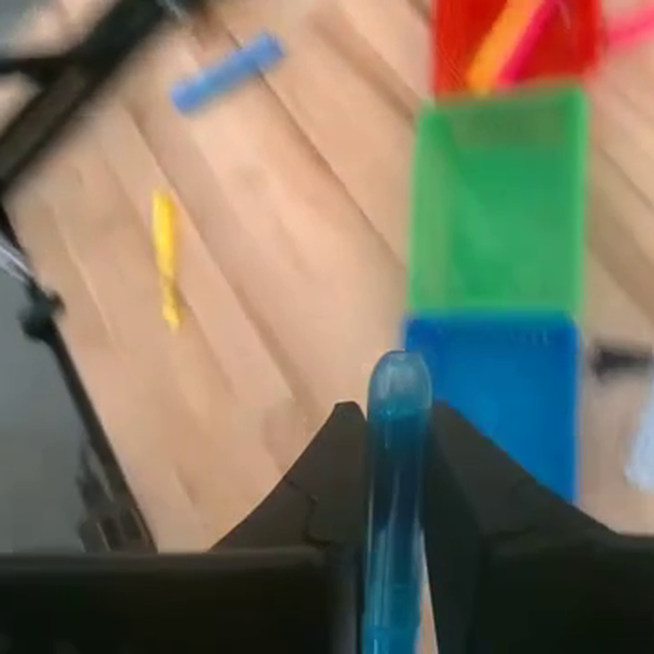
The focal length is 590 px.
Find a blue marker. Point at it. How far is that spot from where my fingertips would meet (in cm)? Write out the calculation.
Where the fingertips would meet: at (384, 431), depth ≈ 10.9 cm
Blue marker: at (193, 91), depth ≈ 58.2 cm
Forward = object depth − fingertip depth = 58.2 − 10.9 = 47.3 cm
Right of the fingertips ≈ -14.3 cm
Down from the fingertips ≈ -25.6 cm
Distance = √(forward² + right² + down²) = √(47.3² + (-14.3)² + (-25.6)²) = 55.7 cm
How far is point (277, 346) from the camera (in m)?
0.519
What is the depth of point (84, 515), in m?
0.527
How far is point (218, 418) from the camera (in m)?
0.534
